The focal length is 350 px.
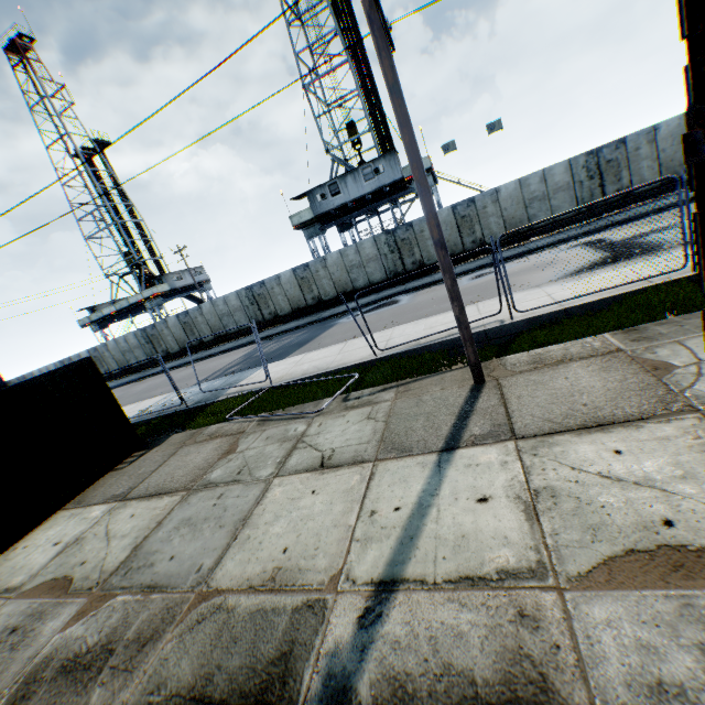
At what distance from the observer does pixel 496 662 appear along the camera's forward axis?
2.58 m

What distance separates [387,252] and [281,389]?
563 inches

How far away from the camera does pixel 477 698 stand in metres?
2.43

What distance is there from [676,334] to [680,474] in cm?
344

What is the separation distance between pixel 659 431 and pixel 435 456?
260cm

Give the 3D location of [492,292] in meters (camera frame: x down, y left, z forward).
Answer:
(-2.26, -5.28, 13.25)

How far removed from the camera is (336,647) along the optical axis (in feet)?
10.2

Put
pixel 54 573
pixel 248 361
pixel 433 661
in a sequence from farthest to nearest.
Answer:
pixel 248 361, pixel 54 573, pixel 433 661

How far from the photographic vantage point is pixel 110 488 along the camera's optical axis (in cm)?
841

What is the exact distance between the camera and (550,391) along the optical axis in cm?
554

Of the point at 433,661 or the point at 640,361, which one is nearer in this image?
the point at 433,661

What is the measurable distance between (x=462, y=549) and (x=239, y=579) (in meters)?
2.67

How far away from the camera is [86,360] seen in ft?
31.8

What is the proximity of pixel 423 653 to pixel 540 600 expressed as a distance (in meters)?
1.03

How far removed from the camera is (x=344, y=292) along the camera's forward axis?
945 inches

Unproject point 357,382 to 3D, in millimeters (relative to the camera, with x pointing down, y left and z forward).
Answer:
(788, -129, 9164)

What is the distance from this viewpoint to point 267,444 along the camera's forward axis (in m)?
7.52

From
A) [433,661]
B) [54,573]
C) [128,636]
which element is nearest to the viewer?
[433,661]

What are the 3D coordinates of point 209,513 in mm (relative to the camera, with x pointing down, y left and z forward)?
(2665, 2355, 5820)

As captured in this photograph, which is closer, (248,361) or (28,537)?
(28,537)

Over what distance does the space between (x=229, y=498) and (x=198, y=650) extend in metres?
2.60

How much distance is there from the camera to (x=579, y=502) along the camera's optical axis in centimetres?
354

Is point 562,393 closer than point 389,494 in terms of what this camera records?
No
